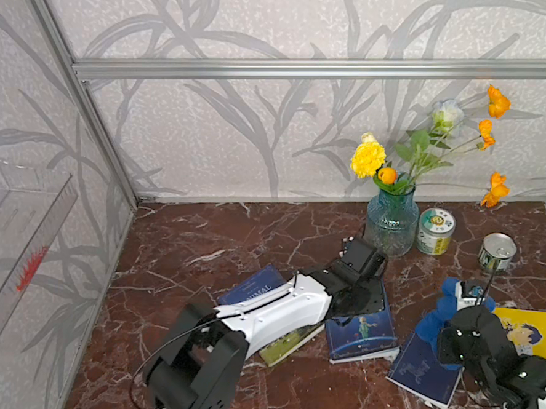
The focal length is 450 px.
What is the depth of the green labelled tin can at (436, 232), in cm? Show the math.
Edge pixels: (432, 256), (439, 208)
Real span ≈ 11.9 cm
Apparent span = √((439 − 432)² + (256 − 208)²) = 49 px
Depth = focal length × real span / apparent span = 450 × 11.9 / 49 = 109.3 cm
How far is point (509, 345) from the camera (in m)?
0.648
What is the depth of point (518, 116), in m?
1.076
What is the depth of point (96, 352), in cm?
95.7
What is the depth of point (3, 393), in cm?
79.6
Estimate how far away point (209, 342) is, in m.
0.546
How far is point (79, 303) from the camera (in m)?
1.030
